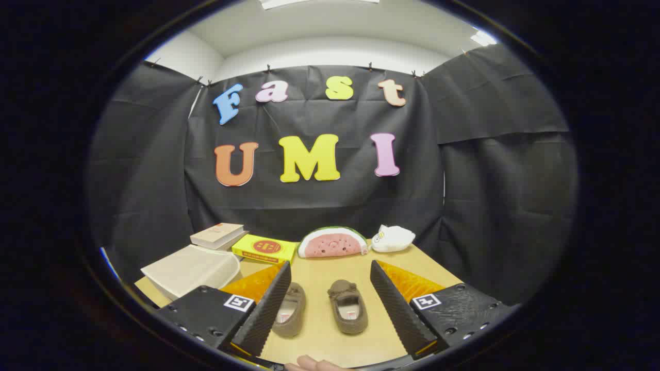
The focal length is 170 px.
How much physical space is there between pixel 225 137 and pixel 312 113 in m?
0.66

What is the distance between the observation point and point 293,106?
37.59 inches

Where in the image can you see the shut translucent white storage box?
(193,268)

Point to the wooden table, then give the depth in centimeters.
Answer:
(330, 272), 54.6 centimeters

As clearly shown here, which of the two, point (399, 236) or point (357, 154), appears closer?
point (399, 236)

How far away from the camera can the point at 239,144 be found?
959mm

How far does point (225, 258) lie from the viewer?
350mm

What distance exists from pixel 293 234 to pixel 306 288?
544 mm

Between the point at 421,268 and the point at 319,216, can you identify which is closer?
the point at 421,268

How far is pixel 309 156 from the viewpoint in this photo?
97.3 centimetres

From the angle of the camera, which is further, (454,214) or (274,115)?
(274,115)

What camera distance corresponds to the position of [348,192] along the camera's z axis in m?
0.97

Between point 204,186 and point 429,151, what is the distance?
1.56m

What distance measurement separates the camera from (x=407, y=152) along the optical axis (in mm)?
985

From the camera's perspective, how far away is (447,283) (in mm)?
344

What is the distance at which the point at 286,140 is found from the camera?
96.7 cm

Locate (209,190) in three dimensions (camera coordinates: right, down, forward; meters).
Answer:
(-0.872, 0.019, 0.908)

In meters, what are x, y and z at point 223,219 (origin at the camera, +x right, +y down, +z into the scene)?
(-0.752, 0.241, 0.914)

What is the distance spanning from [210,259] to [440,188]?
4.107 ft
